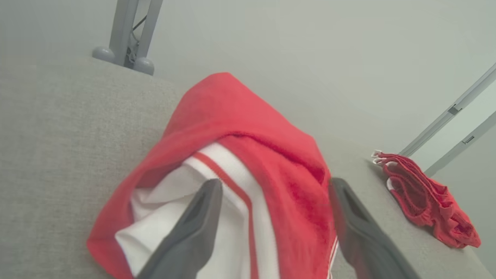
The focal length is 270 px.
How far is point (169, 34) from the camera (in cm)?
55.6
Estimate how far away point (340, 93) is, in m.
0.792
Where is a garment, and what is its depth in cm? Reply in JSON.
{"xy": [230, 140], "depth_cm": 12.3}
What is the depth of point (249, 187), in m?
0.119
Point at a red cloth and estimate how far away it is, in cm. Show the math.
Position in the image: (428, 204)
Opposite edges: (383, 169), (480, 243)
Apparent size = √((480 − 383)² + (243 − 169)²) = 122 px
Actual size ≈ 18.2 cm
Distance from the camera = focal length × actual size ÷ apparent size = 270 × 18.2 ÷ 122 = 40.3 cm
